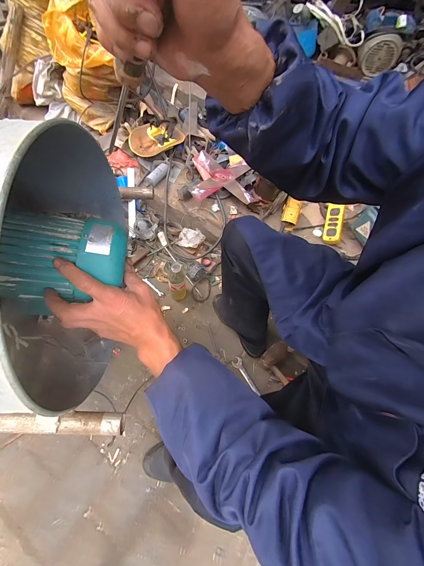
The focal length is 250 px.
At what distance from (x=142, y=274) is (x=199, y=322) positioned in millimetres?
319

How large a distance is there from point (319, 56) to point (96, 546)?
78.56 inches

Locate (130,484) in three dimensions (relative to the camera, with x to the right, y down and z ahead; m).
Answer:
(-0.243, 0.573, 0.756)

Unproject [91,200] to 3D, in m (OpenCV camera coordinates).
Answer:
(-0.253, -0.175, 0.486)

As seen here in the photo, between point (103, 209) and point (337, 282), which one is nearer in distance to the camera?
point (103, 209)

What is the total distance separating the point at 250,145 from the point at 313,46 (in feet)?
4.781

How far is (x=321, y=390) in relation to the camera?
48.1 centimetres

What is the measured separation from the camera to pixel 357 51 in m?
1.181

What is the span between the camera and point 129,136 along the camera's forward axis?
107.6cm

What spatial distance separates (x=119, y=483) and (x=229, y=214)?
3.211ft

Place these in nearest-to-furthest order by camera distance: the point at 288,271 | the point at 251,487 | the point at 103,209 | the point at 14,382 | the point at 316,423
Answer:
the point at 14,382, the point at 251,487, the point at 316,423, the point at 103,209, the point at 288,271

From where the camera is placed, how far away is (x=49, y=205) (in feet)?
1.584

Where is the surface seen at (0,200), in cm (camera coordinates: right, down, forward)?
(-16.4, -6.5, 17.4)

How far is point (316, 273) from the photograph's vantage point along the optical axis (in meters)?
0.566

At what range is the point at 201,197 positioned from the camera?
978mm

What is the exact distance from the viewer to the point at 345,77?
1.176m

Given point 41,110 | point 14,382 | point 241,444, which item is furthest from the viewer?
point 41,110

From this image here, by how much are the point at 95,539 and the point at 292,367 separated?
75.5cm

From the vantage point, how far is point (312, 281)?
572mm

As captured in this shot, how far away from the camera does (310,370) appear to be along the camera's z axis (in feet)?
1.697

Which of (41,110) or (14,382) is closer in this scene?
(14,382)

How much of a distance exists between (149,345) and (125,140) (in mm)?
1134

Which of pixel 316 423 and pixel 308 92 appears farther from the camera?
pixel 316 423
